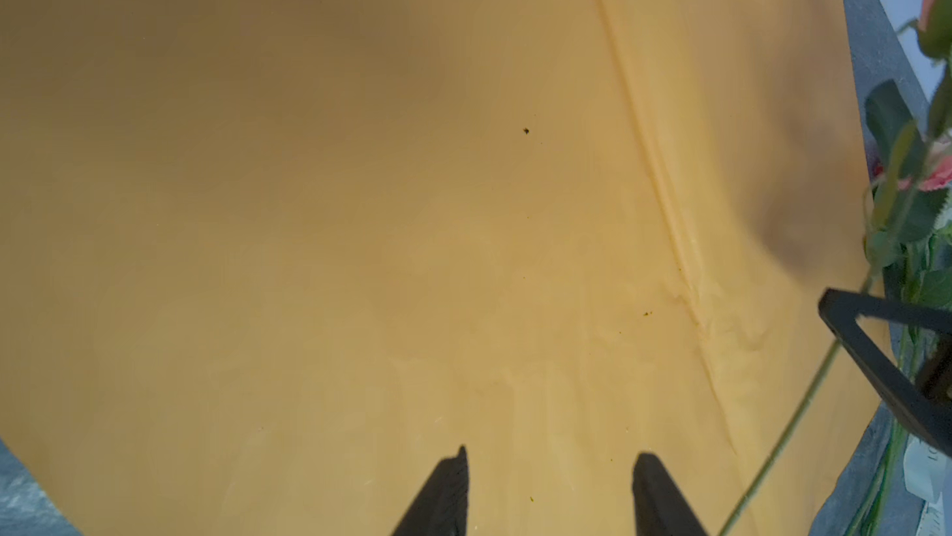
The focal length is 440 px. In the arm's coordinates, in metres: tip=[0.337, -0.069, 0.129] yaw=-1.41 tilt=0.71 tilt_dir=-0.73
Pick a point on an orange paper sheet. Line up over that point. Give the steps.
Orange paper sheet: at (386, 148)
Spot straight below the gripper: (384, 348)
Offset right in the image ~ 0.002 m
Offset up in the image ~ 0.080 m
Image right, in the arm's axes = (cos(yaw), sin(yaw)) = (cos(-1.41), sin(-1.41)) = (0.160, -0.987)
Image up, in the arm's axes = (-sin(yaw), cos(yaw)) = (0.987, 0.160)
Move = offset right * image right + offset up * image up = 0.002 * (0.160, -0.987) + 0.080 * (0.987, 0.160) = (0.079, 0.011) m
Target = tip + move = (0.337, -0.069) + (0.079, 0.011) = (0.416, -0.058) m
Length of the move = sqrt(0.079**2 + 0.011**2) = 0.080 m
Lined up to begin with (within 0.02 m)? 0.080 >= 0.02, so no
